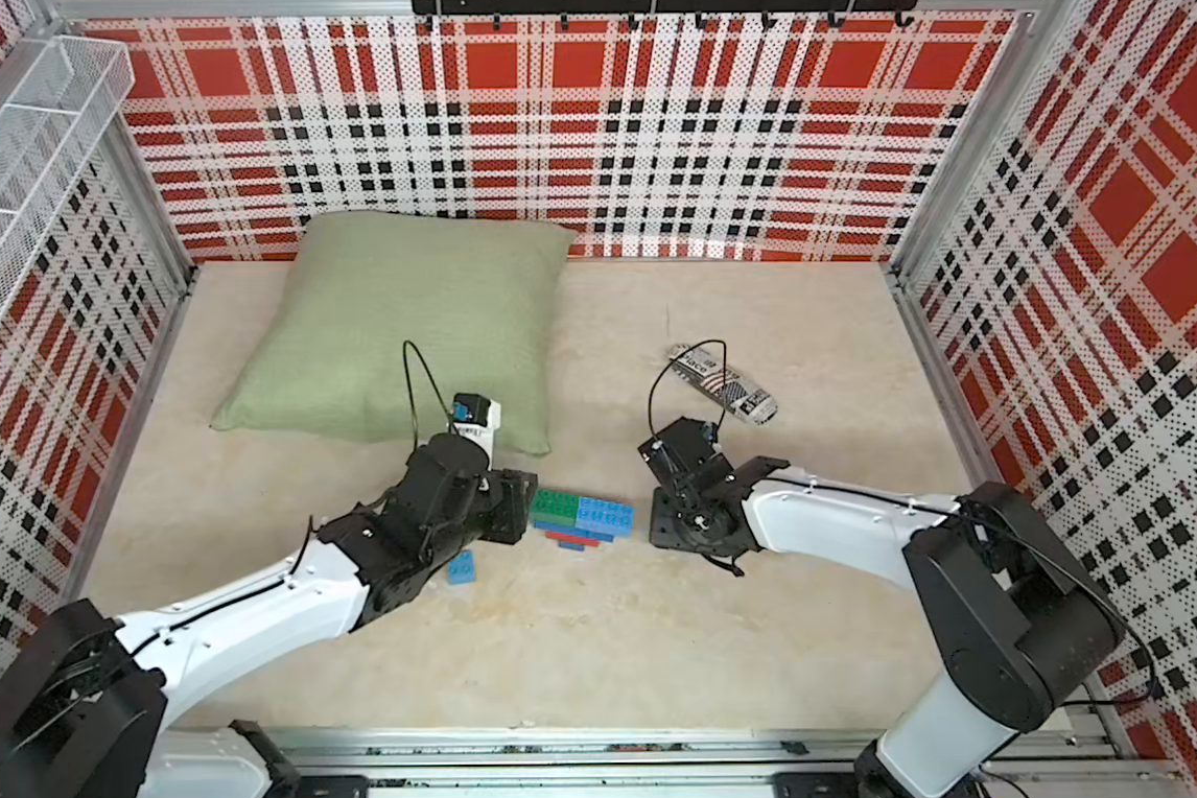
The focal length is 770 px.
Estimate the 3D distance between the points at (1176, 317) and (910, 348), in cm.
38.6
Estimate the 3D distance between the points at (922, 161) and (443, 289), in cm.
73.3
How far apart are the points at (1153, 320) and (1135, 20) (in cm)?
32.3
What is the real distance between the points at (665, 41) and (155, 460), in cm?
87.1
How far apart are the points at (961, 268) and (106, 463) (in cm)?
126.8
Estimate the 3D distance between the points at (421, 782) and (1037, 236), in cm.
98.2
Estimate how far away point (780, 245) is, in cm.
126.9
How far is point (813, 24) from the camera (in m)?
0.972
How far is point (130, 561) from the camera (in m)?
0.930
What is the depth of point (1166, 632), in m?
0.790
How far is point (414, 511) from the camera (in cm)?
64.2
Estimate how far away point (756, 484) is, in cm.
66.7
